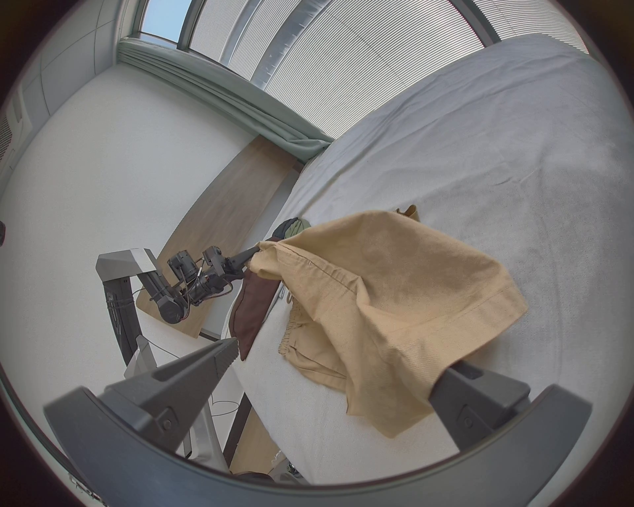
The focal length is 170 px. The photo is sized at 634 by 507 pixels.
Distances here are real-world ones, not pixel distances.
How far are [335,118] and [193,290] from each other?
131.2cm

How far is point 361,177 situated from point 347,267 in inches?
13.28

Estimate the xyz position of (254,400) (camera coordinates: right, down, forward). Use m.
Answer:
(-0.148, 0.347, 0.312)

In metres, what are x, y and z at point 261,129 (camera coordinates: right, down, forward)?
(-0.413, -0.926, 1.069)

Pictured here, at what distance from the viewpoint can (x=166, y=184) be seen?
2.648 ft

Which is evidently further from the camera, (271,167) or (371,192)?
(271,167)

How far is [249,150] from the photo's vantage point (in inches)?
44.18

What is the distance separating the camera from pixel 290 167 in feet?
4.262

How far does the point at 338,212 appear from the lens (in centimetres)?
45.7

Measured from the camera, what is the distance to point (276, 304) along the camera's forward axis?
1.568 feet

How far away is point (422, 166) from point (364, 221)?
7.89 inches

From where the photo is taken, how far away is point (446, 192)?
21.3 centimetres

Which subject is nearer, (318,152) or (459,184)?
(459,184)

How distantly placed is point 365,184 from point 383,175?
0.060 metres

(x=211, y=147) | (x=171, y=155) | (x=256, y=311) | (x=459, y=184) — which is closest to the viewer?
(x=459, y=184)

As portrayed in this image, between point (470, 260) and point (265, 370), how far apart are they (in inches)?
16.96

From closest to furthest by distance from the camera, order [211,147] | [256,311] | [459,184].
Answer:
[459,184] → [256,311] → [211,147]

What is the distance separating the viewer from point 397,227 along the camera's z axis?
18.5cm

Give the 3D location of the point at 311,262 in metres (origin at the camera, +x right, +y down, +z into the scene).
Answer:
(-0.008, 0.013, 0.267)

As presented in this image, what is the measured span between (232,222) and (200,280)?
28.65 inches

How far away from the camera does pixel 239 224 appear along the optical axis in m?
1.003

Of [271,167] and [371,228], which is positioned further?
[271,167]

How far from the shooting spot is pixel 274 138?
1113 mm
